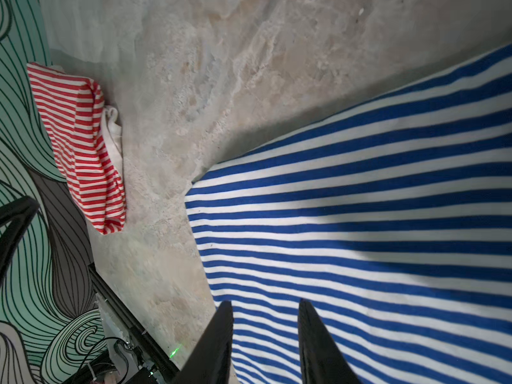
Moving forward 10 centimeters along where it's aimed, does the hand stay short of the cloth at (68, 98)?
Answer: yes
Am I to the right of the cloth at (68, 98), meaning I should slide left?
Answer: yes
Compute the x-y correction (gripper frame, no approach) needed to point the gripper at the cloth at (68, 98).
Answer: left 24.1 centimeters, up 6.1 centimeters
